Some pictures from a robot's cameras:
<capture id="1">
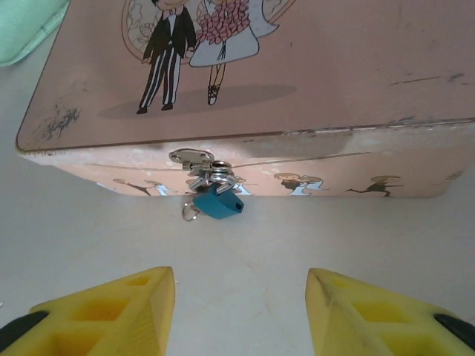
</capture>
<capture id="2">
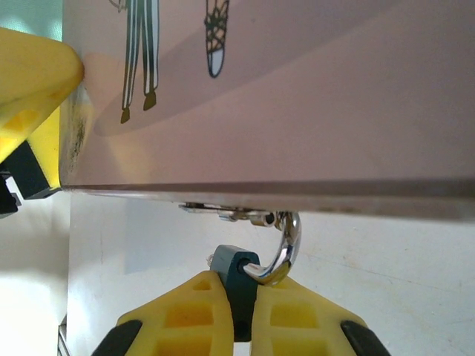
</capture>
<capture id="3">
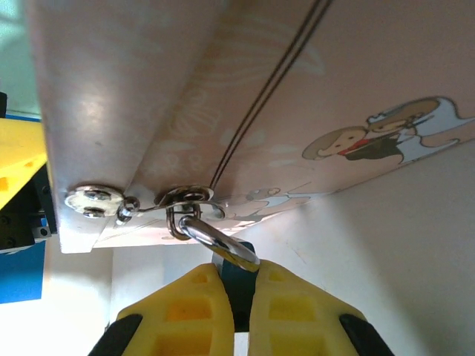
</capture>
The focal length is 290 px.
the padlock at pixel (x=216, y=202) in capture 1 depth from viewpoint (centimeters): 17.2
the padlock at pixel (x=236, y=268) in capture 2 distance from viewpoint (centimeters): 8.1
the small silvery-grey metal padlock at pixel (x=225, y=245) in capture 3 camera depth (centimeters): 7.9
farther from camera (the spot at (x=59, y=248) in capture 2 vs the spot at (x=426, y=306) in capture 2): spot at (x=59, y=248) in capture 2
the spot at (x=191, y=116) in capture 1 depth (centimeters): 13.1
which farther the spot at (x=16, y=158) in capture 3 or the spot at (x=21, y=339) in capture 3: spot at (x=21, y=339) in capture 3
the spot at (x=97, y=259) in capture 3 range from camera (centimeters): 62.8
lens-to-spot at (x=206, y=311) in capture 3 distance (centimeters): 7.1
